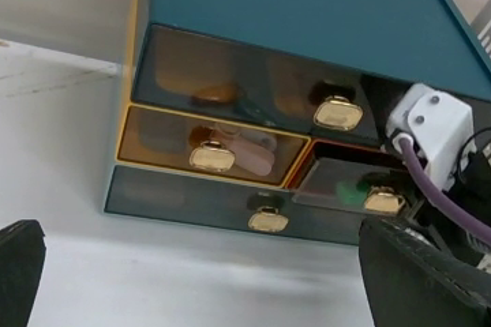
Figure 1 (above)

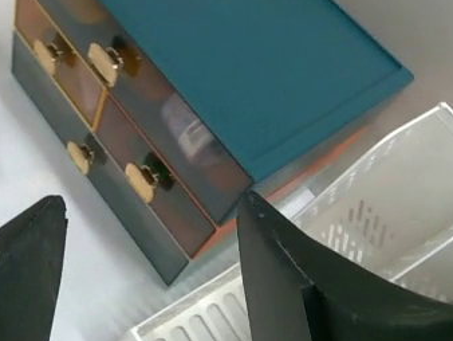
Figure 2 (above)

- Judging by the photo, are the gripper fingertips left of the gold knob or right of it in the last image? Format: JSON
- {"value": "right"}
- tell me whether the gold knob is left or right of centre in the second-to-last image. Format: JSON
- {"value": "right"}
